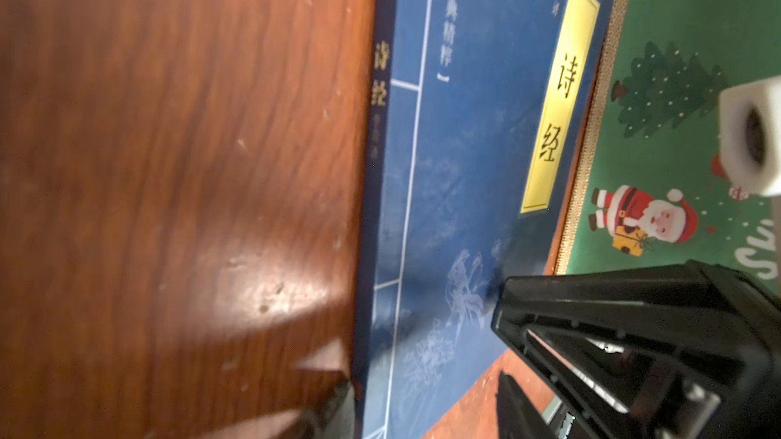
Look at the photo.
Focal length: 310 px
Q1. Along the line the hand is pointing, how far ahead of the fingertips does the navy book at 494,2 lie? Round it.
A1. Approx. 2 inches.

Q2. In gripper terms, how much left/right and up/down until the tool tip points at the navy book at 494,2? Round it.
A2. 1 inch to the right / 4 inches up.

